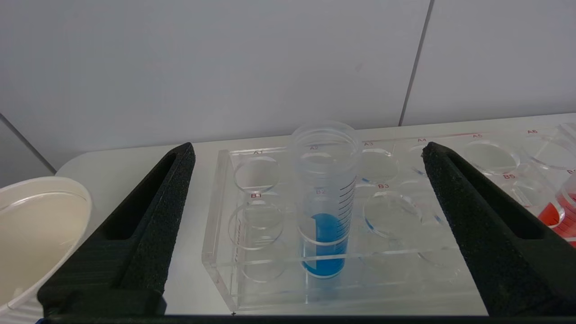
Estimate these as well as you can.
Which is farther away in this picture, the surface at (x=250, y=310) or the surface at (x=51, y=121)? Tell me briefly. The surface at (x=51, y=121) is deeper.
Estimate the camera's range to the white cup at (x=32, y=234). Tell me briefly. Looks like 16.7 cm.
Quick one: depth of the surface at (x=348, y=279)? Tell me briefly. Somewhere near 20.2 cm.
So how far away from us is the surface at (x=558, y=30) in this picture? Tell me briefly. It's about 26.1 cm away.
